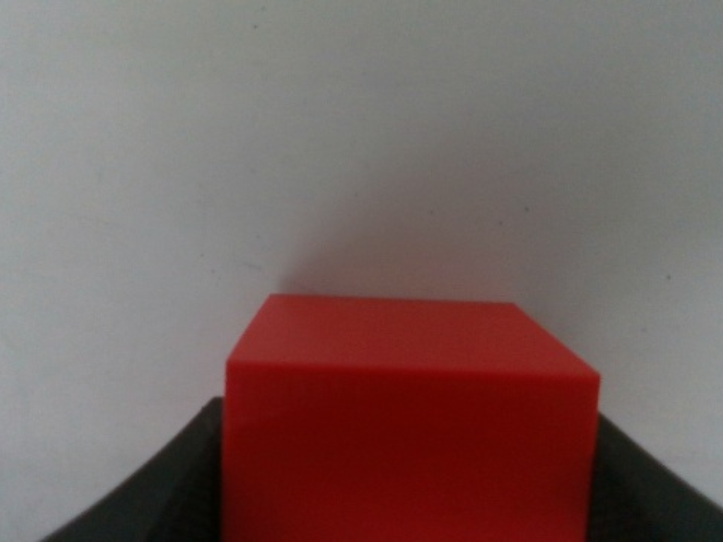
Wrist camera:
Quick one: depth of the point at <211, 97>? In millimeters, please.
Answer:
That's 134 millimeters.
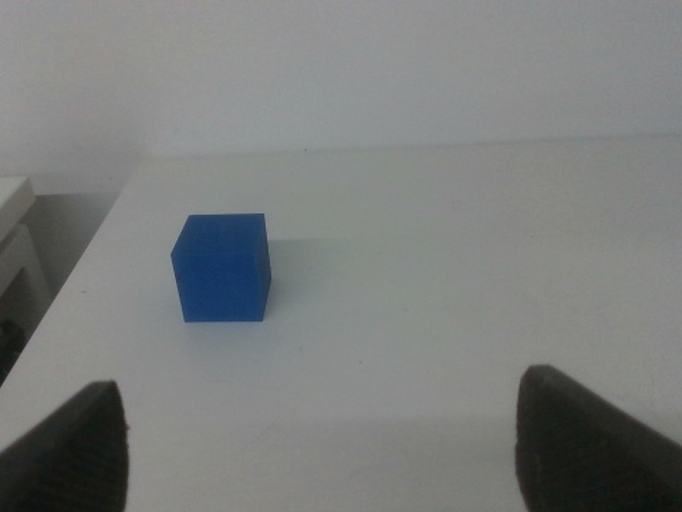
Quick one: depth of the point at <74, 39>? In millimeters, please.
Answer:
That's 572 millimeters.
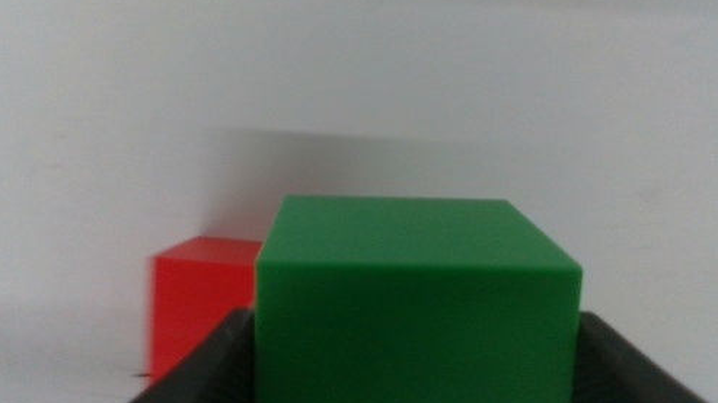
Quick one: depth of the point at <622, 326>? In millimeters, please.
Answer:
That's 266 millimeters.
